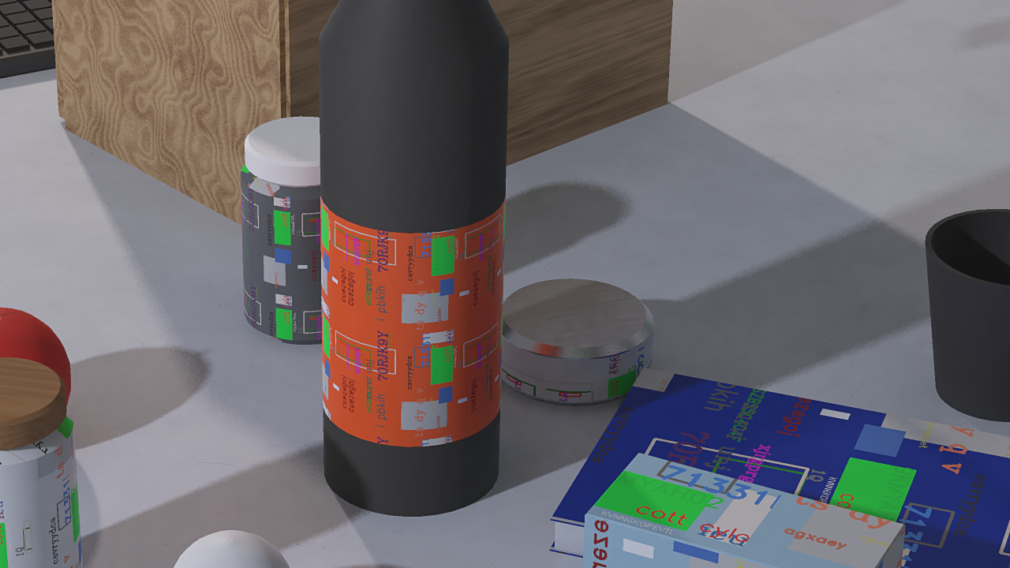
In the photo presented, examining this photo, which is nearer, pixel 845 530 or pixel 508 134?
pixel 845 530

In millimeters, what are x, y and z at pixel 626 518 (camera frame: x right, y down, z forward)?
(53, 103, 1171)

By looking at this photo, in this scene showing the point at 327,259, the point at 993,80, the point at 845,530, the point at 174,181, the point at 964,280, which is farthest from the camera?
the point at 993,80

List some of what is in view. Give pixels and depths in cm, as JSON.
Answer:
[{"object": "can", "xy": [574, 341], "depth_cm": 138.8}]

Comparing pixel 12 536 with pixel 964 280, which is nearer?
pixel 12 536

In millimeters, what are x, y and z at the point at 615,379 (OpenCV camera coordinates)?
(58, 50, 1393)

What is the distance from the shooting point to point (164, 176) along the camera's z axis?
1621mm

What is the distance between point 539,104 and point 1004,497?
18.71 inches

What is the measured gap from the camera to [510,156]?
65.15 inches

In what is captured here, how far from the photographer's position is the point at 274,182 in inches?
55.28

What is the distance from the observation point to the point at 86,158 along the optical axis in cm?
165.3

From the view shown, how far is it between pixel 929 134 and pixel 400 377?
0.567 metres

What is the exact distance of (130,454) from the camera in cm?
134.7

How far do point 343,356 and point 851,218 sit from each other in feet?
1.441

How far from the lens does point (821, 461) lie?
4.331 ft

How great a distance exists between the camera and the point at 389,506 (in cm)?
130.0

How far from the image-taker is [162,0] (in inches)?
61.55

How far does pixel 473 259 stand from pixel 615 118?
482 millimetres
